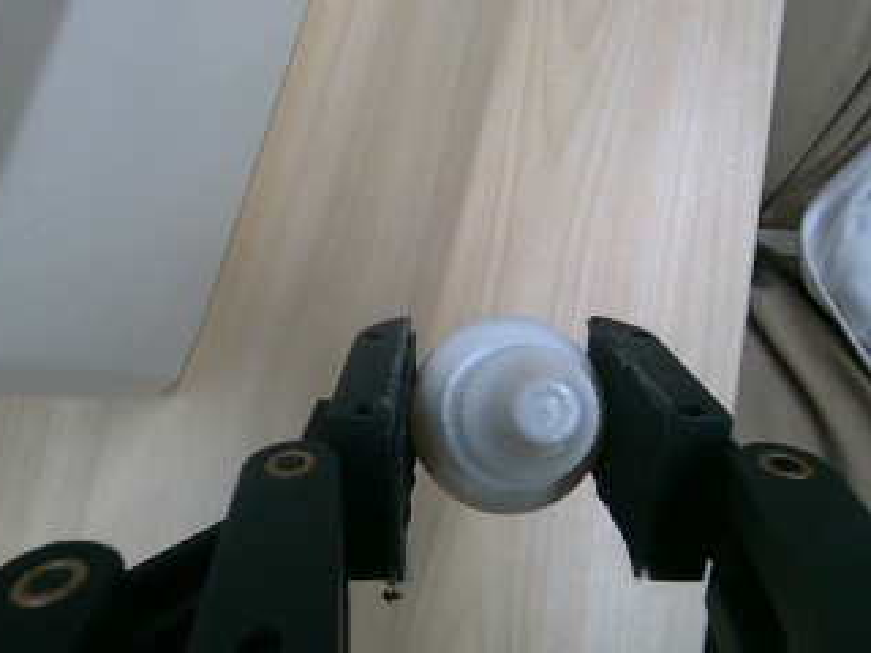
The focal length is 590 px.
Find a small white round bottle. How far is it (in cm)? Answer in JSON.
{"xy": [504, 409], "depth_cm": 8.3}
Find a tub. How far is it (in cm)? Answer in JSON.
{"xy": [47, 205], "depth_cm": 10.4}
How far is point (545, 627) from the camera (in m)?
0.177
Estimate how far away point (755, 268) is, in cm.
30.0
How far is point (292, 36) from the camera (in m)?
0.197
